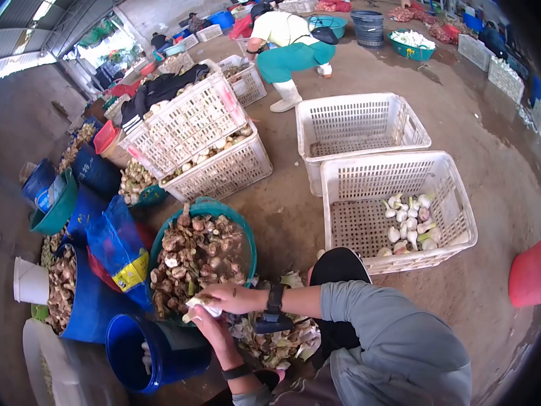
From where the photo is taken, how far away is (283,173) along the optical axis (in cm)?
111.1

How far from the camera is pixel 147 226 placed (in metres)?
1.218

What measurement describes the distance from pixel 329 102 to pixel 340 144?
0.275 meters

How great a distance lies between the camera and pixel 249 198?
3.510 feet

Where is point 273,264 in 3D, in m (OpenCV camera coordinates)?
(0.016, 0.262, 0.871)

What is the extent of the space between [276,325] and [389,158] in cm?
63.8

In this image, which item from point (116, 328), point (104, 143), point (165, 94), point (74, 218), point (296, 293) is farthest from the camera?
point (104, 143)

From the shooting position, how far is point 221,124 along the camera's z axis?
83.3cm

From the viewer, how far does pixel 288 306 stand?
0.350 meters

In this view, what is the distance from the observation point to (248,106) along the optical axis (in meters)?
1.498

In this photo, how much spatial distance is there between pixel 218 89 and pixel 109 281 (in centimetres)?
98.2

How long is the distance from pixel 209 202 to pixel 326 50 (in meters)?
1.241

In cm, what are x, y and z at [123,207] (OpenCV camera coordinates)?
(-83.9, 2.2, 97.4)

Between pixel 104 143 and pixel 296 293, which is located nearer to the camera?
pixel 296 293

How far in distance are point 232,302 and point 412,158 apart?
2.444ft

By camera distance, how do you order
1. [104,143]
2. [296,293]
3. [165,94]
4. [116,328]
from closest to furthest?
[296,293] < [116,328] < [165,94] < [104,143]

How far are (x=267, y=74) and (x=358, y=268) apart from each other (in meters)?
1.224

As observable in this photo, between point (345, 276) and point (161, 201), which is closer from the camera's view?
point (345, 276)

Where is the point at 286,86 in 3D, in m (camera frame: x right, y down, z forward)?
(0.122, -0.766, 1.209)

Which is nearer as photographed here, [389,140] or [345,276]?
[345,276]

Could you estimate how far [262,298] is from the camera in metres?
0.360

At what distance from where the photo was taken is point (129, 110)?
0.637 metres

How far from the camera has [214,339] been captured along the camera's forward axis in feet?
1.158
